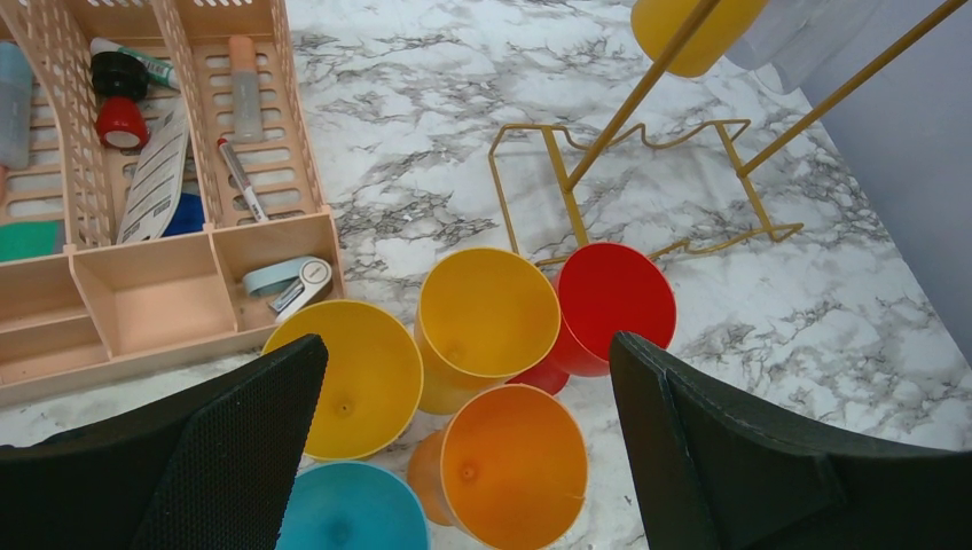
Prompt: Would you need to slide right to line up with the rack at (119, 309)? Reply YES or NO.
Response: NO

Prompt: Robot, how far forward along the gripper's pointing direction is the rack at (119, 309) from your fingertips?
Response: Something like 13.7 centimeters.

